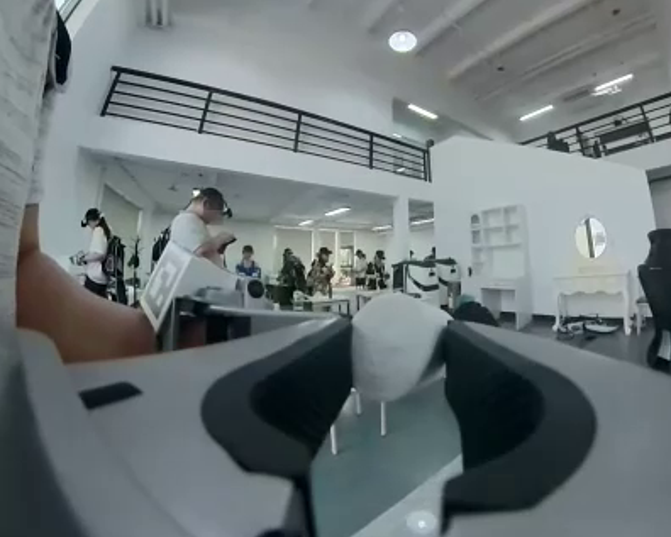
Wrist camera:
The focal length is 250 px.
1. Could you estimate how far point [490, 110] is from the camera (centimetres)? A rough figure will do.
It's about 610 cm away.
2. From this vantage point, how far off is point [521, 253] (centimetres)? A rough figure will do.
Maybe 334 cm.
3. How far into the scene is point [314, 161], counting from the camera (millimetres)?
Estimated at 4037 mm.
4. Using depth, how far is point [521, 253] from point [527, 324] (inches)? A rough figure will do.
Roughly 44 in in a straight line.
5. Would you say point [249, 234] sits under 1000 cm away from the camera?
Yep.
